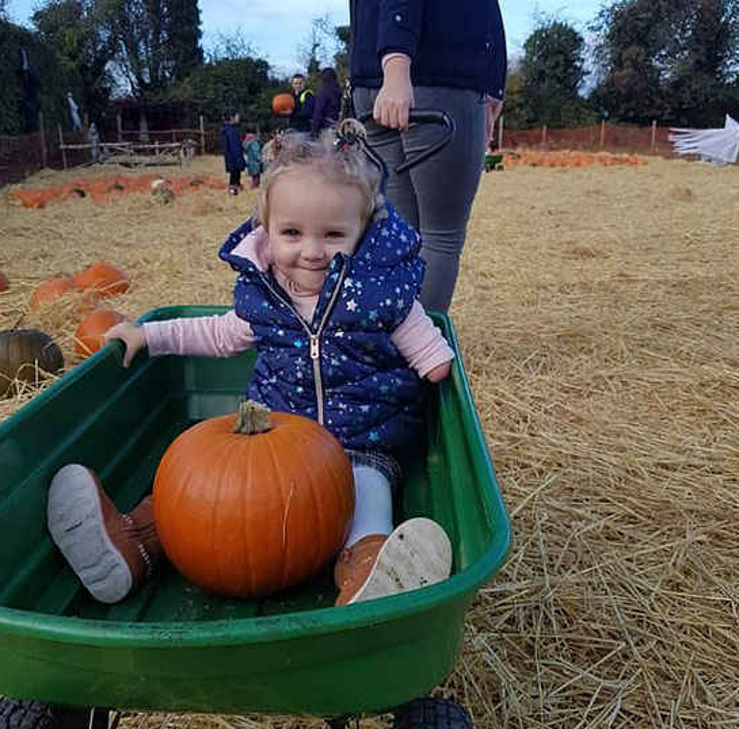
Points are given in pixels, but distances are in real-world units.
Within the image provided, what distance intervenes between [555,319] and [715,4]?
1613 inches

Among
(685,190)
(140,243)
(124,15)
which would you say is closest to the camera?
(140,243)

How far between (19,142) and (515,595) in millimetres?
17886

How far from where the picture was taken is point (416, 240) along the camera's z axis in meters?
2.22

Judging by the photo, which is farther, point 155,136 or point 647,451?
point 155,136

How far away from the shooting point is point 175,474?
1563 millimetres

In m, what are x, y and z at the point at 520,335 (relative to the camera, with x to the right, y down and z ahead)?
(0.86, -0.17, 4.50)

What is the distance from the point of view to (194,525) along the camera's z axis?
1512mm

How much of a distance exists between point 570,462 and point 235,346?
1366mm

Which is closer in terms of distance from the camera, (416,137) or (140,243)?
(416,137)

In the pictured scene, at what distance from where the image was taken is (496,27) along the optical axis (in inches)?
116

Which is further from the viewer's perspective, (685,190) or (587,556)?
(685,190)

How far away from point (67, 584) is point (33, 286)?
14.5 feet

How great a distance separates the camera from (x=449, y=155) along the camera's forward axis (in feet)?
9.43

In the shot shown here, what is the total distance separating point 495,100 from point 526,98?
36.4m

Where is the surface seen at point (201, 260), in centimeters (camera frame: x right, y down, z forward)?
(-148, -91, 690)

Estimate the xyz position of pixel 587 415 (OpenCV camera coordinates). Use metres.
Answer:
(0.94, 0.22, 3.37)

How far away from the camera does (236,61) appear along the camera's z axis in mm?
34869

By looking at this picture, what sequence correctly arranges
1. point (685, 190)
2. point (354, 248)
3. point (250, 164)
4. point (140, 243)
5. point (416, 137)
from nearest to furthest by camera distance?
point (354, 248), point (416, 137), point (140, 243), point (685, 190), point (250, 164)

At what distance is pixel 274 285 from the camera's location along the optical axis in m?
2.16

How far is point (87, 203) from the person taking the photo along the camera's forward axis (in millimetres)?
11756

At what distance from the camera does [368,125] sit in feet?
9.99

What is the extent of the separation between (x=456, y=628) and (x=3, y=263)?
641 cm
